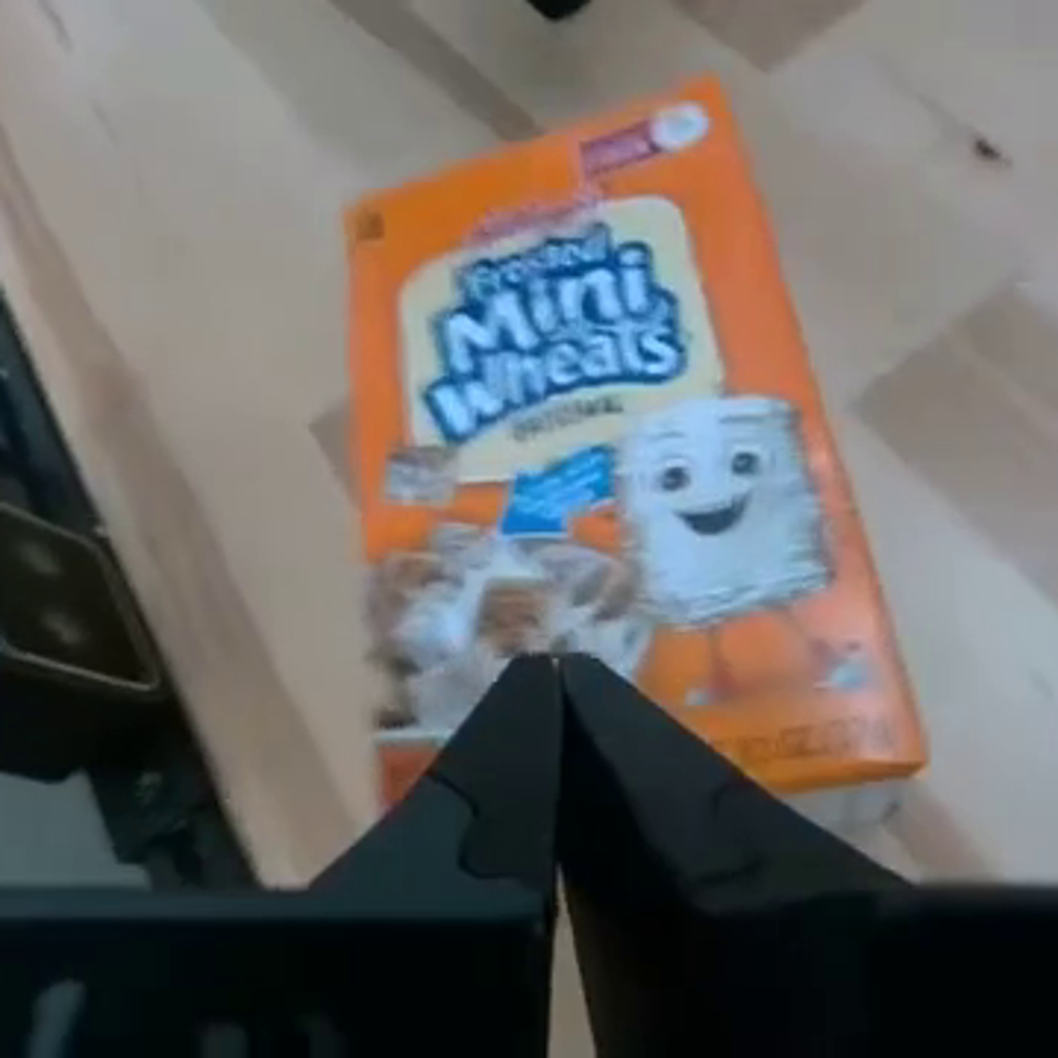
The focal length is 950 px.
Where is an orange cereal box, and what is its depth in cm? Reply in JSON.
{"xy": [609, 504], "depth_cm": 12.5}
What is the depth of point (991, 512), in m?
0.17
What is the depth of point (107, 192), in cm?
29.2
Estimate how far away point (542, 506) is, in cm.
12.9
